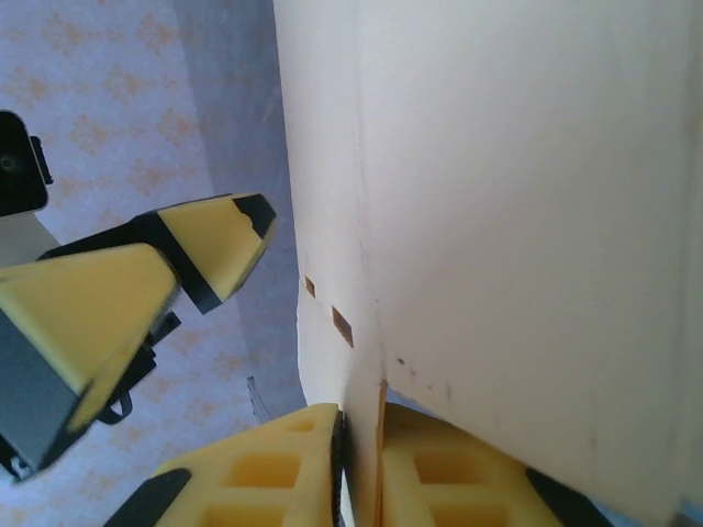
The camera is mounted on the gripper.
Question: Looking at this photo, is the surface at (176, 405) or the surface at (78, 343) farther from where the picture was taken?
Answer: surface at (176, 405)

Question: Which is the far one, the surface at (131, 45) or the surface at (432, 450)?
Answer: surface at (131, 45)

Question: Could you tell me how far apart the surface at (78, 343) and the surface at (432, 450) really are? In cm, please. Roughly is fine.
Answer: 10

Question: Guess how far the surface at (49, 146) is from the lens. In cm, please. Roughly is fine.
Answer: 63

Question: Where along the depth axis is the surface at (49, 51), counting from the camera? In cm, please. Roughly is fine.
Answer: 61

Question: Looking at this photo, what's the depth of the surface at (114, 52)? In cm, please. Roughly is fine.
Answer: 65

